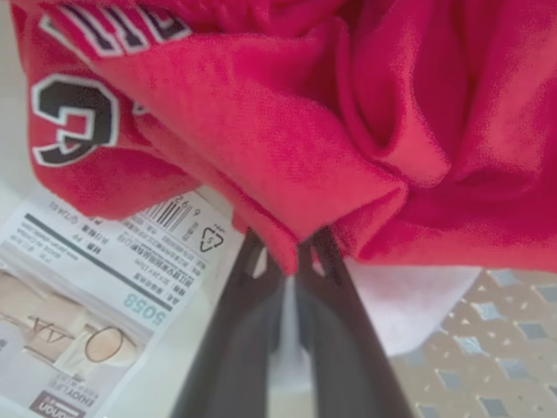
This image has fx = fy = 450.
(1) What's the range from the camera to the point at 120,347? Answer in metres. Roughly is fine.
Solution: 0.16
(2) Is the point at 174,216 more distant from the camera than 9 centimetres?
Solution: Yes.
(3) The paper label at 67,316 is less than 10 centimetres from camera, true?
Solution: No.
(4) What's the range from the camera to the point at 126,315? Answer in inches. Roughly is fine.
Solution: 6
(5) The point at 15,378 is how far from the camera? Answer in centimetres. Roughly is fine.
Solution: 15
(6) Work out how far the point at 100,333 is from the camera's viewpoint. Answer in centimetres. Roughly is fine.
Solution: 16
